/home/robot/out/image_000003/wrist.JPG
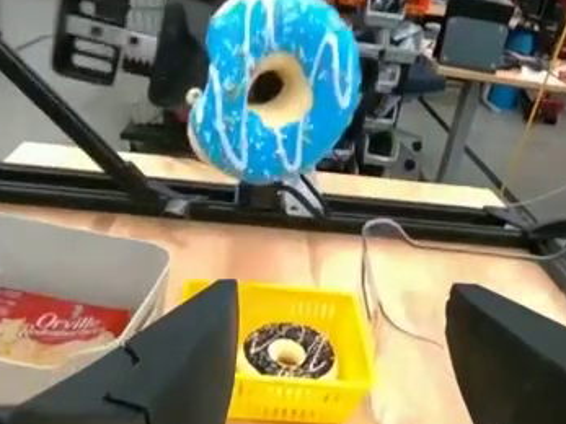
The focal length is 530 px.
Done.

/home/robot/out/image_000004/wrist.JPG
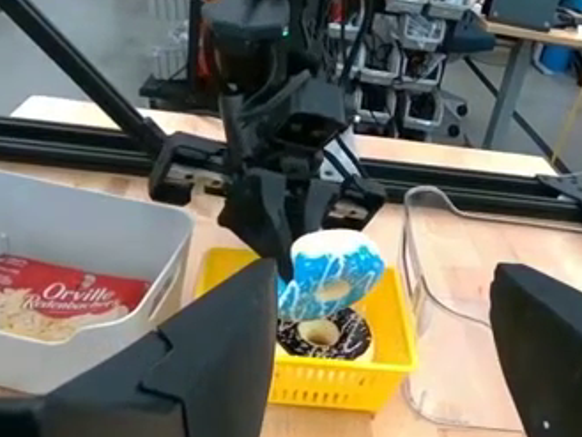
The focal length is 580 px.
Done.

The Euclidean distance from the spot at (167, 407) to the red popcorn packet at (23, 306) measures 42.6 cm.
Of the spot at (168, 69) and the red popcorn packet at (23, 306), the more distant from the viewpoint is the spot at (168, 69).
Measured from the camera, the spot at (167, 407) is 5.8 cm away.
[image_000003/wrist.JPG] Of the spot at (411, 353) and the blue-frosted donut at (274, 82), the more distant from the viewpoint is the spot at (411, 353).
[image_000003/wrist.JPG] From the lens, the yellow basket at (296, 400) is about 38.4 cm away.
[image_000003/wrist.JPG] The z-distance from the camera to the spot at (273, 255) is 60.9 cm.
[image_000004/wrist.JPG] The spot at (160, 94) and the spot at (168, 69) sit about 17.9 cm from each other.
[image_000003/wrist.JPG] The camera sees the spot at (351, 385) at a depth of 36.9 cm.
